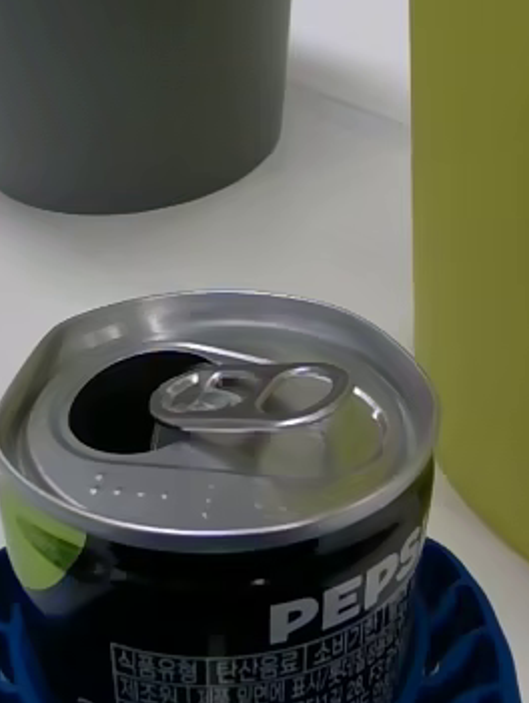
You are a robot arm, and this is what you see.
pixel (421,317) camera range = 22.2 cm.
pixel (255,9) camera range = 31.2 cm.
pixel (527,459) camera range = 19.6 cm.
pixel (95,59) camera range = 29.0 cm.
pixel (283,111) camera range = 40.6 cm.
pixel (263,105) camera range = 35.0 cm.
